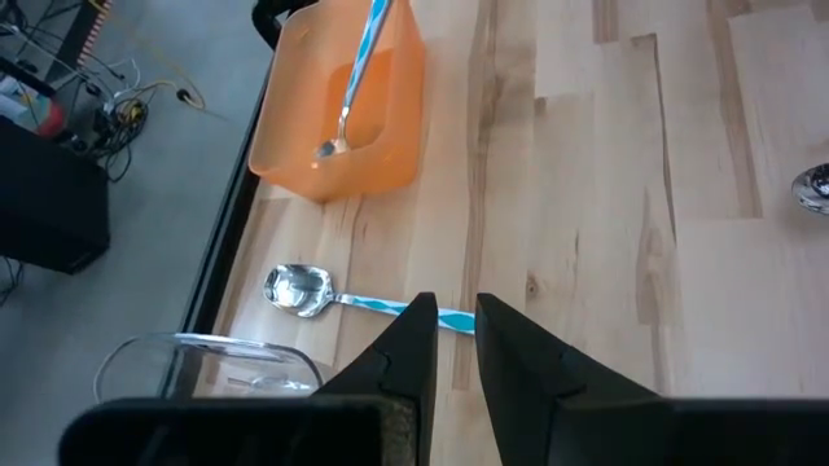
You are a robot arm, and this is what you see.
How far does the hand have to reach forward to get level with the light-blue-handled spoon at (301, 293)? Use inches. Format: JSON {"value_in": 7.5}
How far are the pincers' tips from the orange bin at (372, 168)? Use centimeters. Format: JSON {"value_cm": 22.3}
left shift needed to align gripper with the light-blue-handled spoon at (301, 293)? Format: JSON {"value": true}
